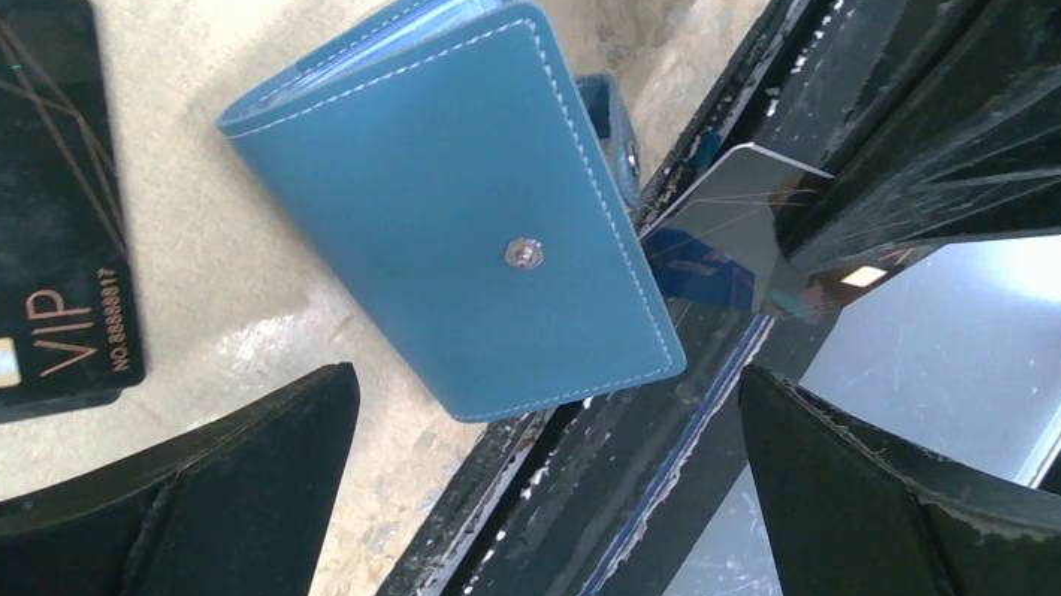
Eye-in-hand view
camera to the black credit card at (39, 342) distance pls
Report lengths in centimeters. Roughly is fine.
14cm
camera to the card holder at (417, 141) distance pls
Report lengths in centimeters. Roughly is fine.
13cm
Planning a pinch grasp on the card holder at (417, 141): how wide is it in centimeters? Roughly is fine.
8cm
